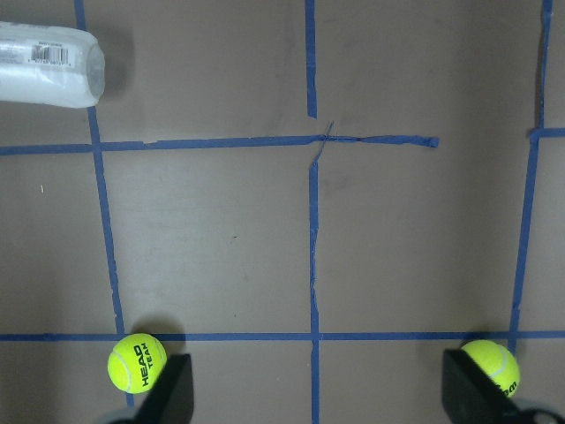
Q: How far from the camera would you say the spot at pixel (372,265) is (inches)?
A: 18.7
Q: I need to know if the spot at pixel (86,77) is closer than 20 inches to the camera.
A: yes
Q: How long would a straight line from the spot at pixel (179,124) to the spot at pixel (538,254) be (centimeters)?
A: 42.9
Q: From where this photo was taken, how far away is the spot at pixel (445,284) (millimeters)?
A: 477
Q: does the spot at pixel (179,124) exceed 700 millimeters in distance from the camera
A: no
